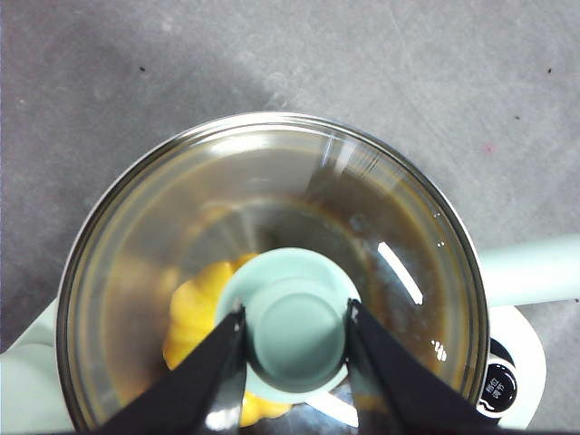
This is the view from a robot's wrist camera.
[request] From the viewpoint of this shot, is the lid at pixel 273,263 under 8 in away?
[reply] Yep.
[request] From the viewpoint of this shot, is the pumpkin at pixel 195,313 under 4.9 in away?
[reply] Nope.
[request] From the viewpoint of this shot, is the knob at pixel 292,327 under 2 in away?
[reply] Nope.
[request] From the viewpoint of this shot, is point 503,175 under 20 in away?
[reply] Yep.
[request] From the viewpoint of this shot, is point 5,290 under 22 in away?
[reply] Yep.
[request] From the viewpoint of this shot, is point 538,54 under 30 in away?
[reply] Yep.
